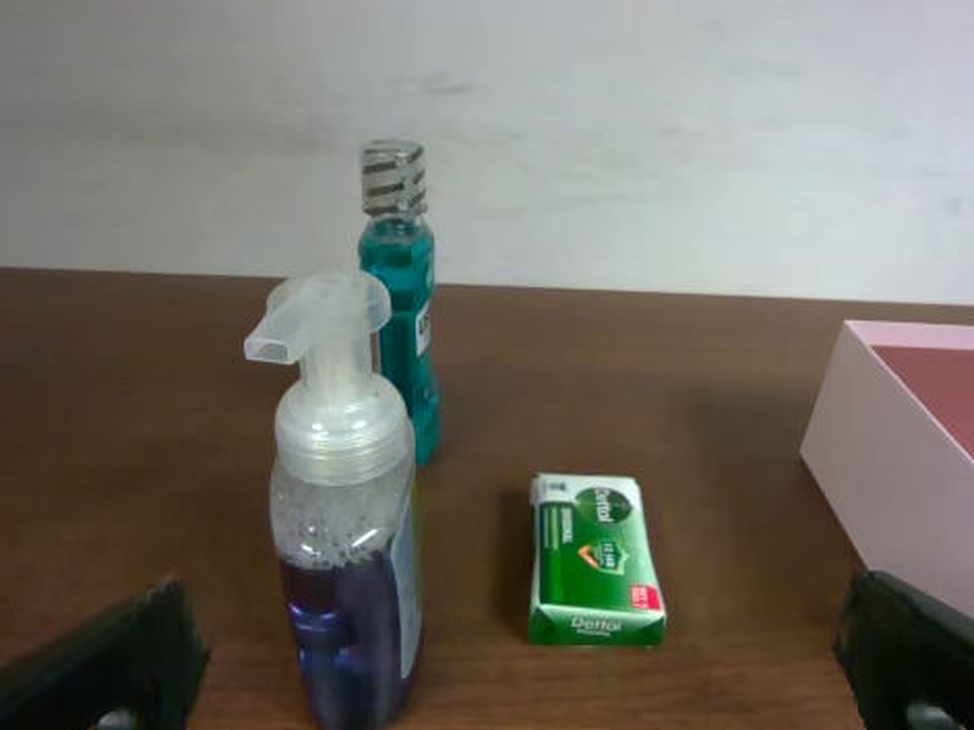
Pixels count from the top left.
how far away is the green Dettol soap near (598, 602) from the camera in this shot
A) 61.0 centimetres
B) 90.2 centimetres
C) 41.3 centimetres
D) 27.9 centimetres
D
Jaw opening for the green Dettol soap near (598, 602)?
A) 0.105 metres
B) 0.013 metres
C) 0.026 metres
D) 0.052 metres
D
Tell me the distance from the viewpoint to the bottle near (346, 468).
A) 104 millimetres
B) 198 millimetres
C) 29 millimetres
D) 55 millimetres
B
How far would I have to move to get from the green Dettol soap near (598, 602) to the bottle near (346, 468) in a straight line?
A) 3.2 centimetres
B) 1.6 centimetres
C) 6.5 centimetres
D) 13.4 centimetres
D
